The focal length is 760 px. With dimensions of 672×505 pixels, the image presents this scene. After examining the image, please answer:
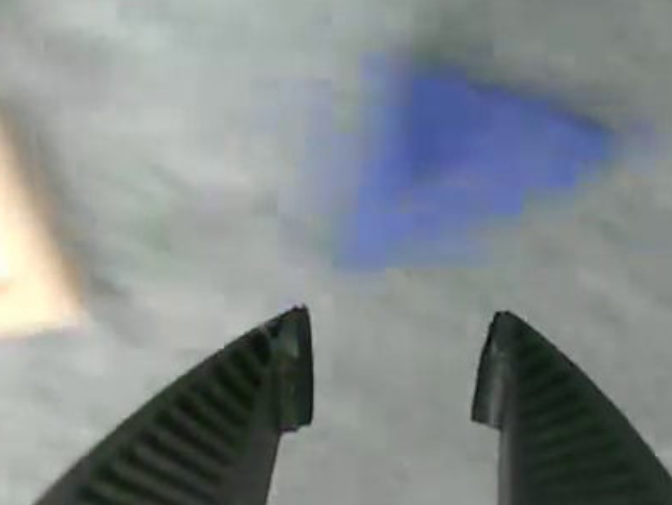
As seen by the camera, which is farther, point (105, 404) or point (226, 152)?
point (105, 404)

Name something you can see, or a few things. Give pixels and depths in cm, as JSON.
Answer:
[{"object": "blue triangle", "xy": [469, 155], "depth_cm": 15.9}]

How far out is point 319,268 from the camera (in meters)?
0.17

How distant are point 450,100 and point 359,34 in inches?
0.90

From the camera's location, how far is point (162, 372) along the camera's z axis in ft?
0.62

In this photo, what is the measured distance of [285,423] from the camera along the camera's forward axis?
11.8 centimetres

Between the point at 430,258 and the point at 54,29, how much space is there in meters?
0.09

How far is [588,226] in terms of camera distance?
0.16 metres

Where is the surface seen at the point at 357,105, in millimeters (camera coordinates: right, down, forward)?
(4, -30, 156)

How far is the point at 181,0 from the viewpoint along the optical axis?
0.488 feet

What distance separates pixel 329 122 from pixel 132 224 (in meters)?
0.05

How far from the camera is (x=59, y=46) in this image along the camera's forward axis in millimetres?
155

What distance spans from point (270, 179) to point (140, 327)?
1.97 inches

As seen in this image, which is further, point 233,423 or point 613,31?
point 613,31

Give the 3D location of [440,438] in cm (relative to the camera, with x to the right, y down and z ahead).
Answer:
(2.6, 4.6, 19.1)

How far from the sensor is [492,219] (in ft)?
0.54

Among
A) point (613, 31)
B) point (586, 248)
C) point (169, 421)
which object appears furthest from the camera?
point (586, 248)

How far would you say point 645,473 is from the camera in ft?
0.30
